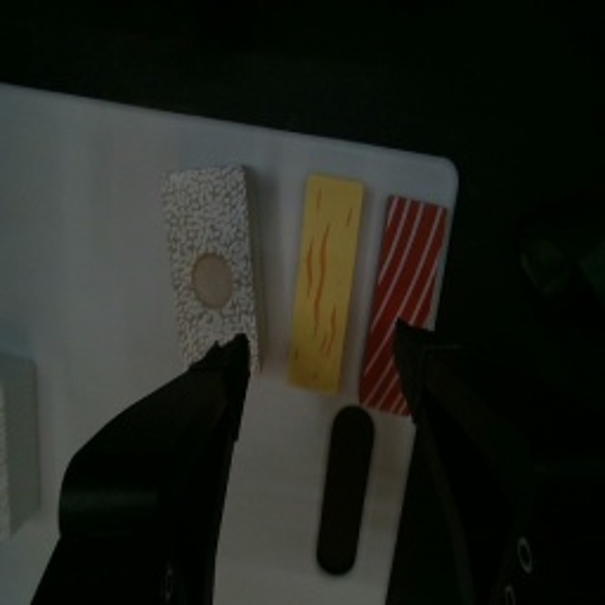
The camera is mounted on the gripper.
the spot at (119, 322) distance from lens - 0.189 metres
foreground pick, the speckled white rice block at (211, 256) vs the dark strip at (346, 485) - the speckled white rice block
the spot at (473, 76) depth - 0.156 metres
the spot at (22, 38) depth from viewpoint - 0.172 metres
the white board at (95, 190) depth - 0.177 metres
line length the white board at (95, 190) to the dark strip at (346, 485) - 0.168 metres
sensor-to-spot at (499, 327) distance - 0.176 metres
